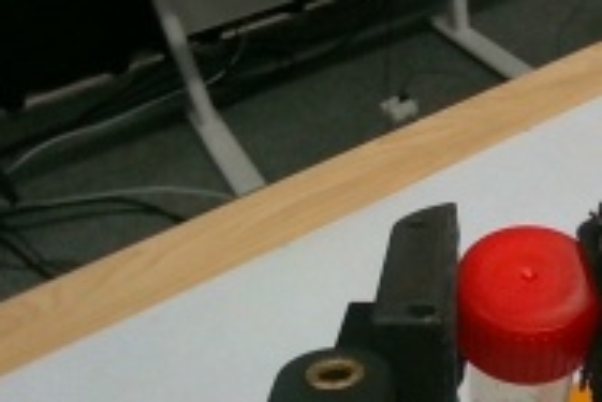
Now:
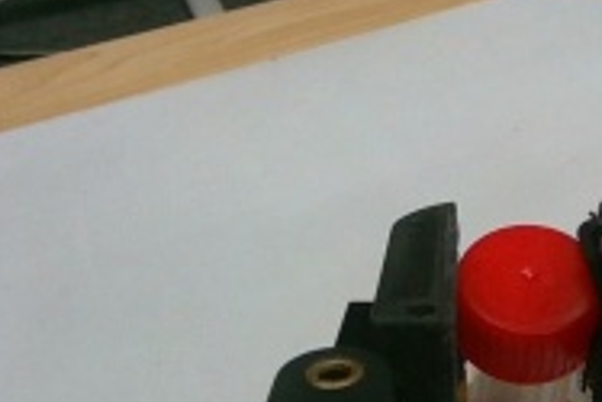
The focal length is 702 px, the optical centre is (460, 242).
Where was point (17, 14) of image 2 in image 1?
[47, 165]
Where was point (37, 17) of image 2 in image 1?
[64, 166]
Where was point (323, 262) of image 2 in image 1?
out of view
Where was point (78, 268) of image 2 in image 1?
out of view
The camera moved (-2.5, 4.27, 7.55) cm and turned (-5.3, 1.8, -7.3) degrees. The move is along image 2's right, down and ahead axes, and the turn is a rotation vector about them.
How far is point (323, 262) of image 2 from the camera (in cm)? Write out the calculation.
Match in image 1: out of view, so can't triangulate
Depth by eye ≈ 27.4 cm
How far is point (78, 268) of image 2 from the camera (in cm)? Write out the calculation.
Match in image 1: out of view, so can't triangulate
Depth by eye ≈ 27.0 cm
